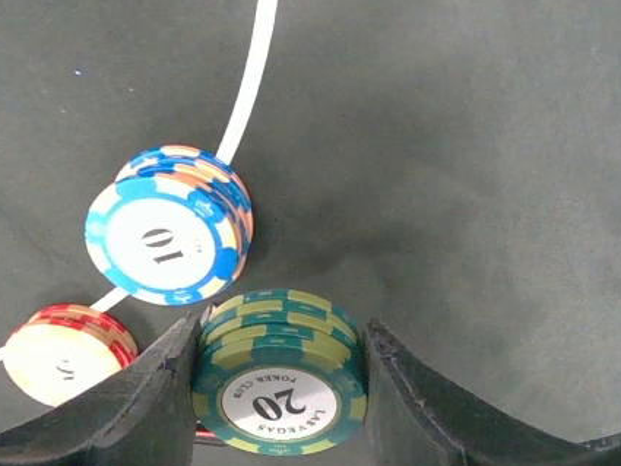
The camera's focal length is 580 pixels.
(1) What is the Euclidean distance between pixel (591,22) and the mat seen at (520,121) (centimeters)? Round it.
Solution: Somewhere around 3 centimeters.
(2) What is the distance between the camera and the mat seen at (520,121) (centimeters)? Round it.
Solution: It's 15 centimeters away.
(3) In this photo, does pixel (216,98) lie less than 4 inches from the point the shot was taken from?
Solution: no
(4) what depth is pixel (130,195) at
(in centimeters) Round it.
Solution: About 14 centimeters from the camera.
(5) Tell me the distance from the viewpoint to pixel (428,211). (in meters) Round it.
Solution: 0.16 meters from the camera.
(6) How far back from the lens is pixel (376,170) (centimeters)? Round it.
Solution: About 16 centimeters from the camera.
